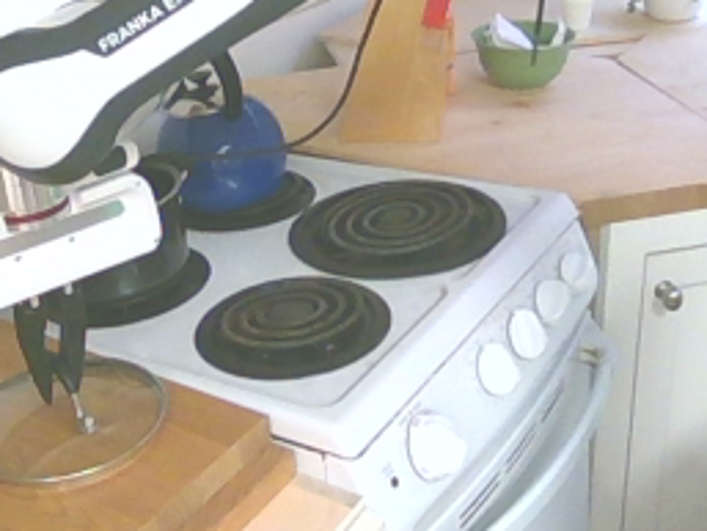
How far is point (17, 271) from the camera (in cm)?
82.2
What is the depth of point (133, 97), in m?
0.648
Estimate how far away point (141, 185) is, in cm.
85.9
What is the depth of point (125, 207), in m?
0.863
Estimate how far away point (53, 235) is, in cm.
83.5
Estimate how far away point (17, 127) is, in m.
0.654
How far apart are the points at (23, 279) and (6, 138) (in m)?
0.196
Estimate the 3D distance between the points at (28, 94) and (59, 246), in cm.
21.6
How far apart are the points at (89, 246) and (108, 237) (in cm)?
1.7
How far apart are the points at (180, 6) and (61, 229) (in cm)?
27.6
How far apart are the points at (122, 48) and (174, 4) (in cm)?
4.2
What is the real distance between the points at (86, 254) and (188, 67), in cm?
26.6
